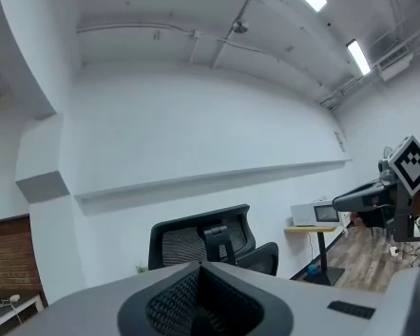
Of the pair point [259, 71] and point [137, 145], the one farther out is point [259, 71].
The straight-line distance between point [137, 145] and point [88, 103] is 0.81 metres.
In this image, the depth of point [158, 124] is roughly 1.52 metres.
